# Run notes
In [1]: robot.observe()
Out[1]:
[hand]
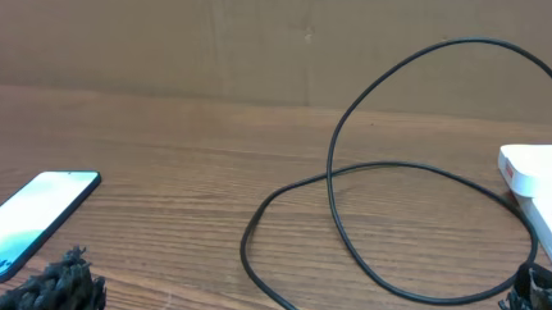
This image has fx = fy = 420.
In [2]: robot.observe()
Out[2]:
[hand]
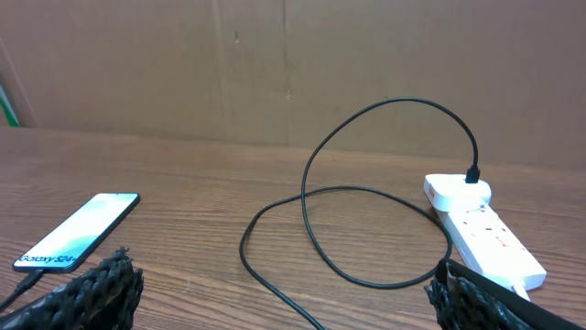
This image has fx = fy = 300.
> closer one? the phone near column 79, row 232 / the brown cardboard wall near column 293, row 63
Closer: the phone
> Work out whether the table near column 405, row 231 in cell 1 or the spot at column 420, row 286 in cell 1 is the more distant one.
My answer is the table near column 405, row 231 in cell 1.
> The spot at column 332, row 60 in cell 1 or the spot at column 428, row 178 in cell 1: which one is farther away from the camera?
The spot at column 332, row 60 in cell 1 is further away.
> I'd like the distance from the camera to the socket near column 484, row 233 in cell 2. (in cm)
It's roughly 34 cm from the lens.
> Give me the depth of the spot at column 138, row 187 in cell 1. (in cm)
The spot at column 138, row 187 in cell 1 sits about 48 cm away.
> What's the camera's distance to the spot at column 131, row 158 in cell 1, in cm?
About 54 cm from the camera.
